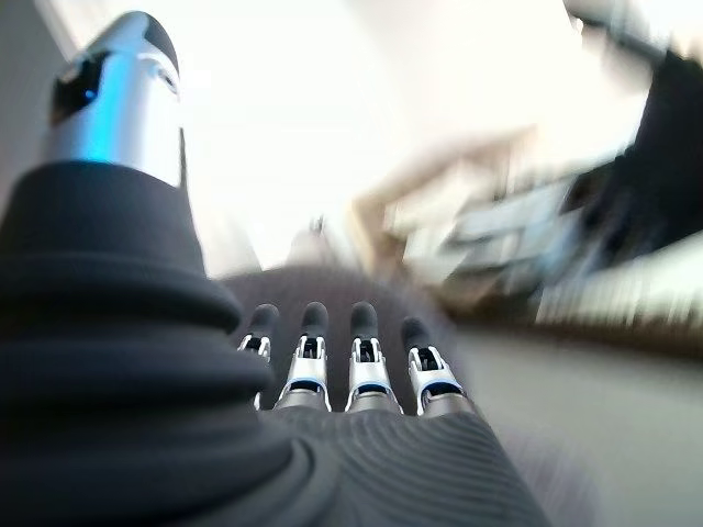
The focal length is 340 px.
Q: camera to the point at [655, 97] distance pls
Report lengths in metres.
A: approximately 0.150 metres
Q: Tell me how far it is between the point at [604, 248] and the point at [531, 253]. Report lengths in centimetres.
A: approximately 3.1 centimetres
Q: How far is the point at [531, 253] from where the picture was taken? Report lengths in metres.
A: approximately 0.188 metres
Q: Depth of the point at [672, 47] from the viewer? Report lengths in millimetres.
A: approximately 145 millimetres
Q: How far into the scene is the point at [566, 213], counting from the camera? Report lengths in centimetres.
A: approximately 18.1 centimetres
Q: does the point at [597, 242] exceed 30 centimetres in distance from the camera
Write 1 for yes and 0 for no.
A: 0
